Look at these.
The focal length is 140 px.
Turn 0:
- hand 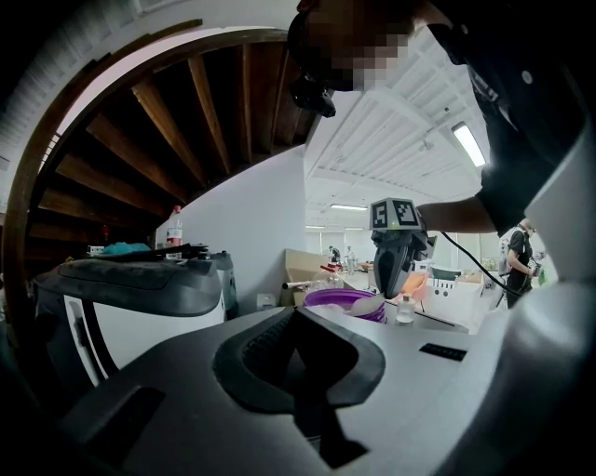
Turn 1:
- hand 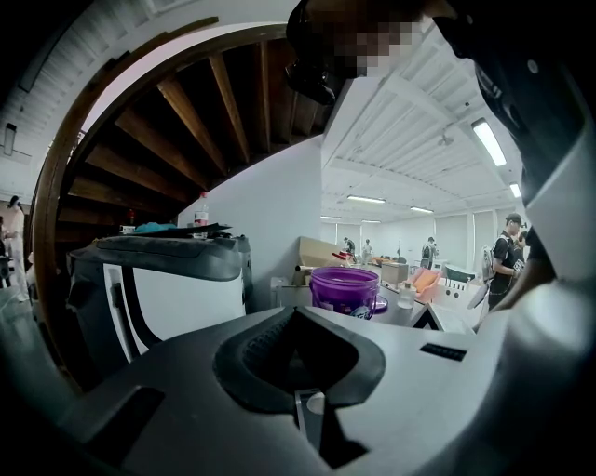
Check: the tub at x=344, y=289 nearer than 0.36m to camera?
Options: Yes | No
Yes
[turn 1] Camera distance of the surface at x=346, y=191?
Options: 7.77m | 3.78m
3.78m
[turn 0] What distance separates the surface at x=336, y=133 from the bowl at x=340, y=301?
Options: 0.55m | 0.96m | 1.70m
1.70m
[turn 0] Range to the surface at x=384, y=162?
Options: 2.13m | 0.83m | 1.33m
2.13m
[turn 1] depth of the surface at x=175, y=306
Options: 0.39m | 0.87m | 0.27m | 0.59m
0.27m
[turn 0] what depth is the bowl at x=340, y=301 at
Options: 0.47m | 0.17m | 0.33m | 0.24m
0.33m
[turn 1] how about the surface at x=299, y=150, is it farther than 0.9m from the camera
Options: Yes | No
Yes
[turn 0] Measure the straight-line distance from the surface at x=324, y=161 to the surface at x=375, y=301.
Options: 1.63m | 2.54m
2.54m
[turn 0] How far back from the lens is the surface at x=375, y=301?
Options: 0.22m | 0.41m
0.22m
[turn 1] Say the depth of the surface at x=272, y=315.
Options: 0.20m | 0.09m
0.09m
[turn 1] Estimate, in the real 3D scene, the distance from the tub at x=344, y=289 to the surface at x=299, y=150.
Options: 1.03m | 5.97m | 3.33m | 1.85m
1.85m
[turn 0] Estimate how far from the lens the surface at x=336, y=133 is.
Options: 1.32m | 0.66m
1.32m
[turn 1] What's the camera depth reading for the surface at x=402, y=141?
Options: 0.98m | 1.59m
1.59m
